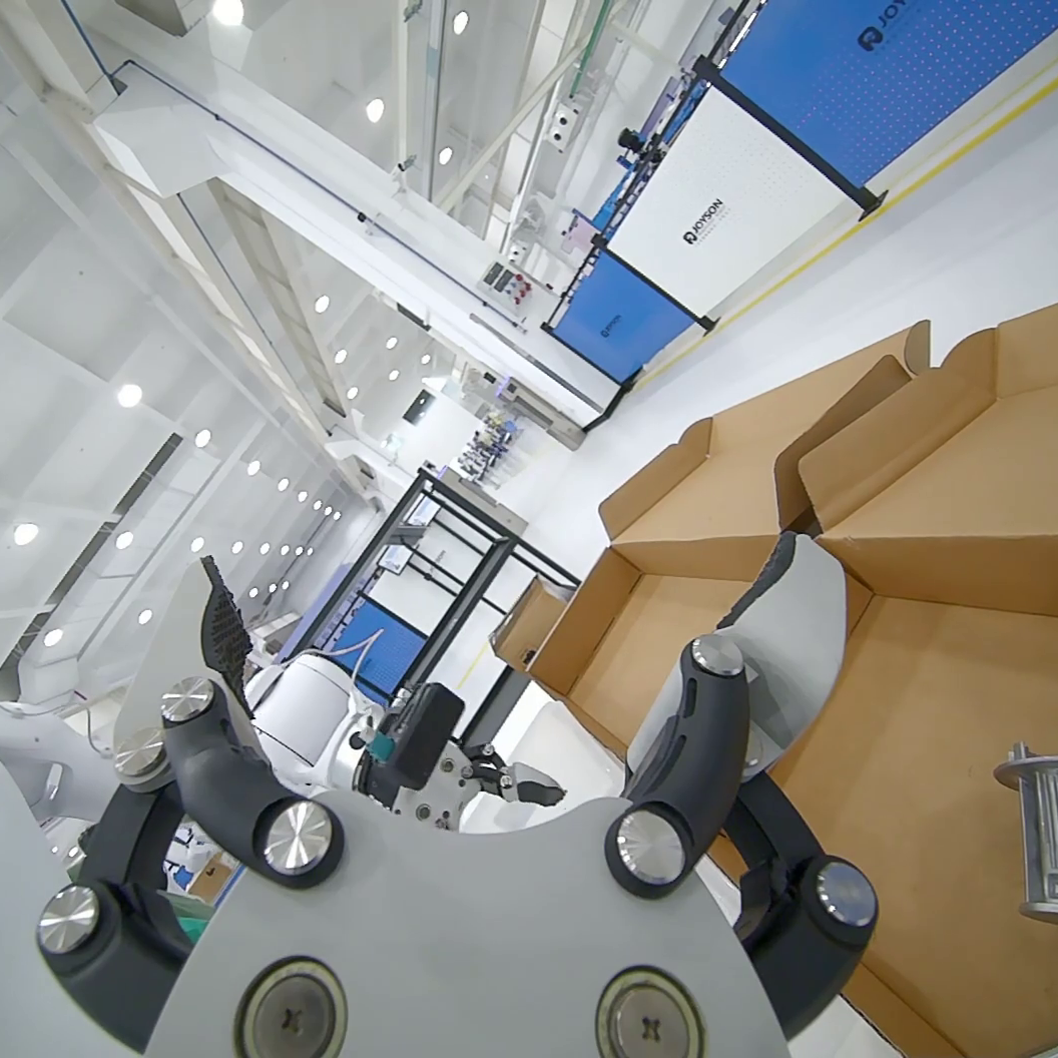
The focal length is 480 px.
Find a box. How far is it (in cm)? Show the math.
Pixel: (515, 640)
Opposite edges: (503, 659), (552, 584)
Size in pixels = sqrt((552 - 503)^2 + (659 - 584)^2) = 90 px
Real size ≈ 29.1 cm
Depth = focal length * real size / size in pixels = 480 * 29.1 / 90 = 155.2 cm
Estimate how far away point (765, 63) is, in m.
2.23
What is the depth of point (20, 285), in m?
2.40
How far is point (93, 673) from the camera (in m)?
4.52
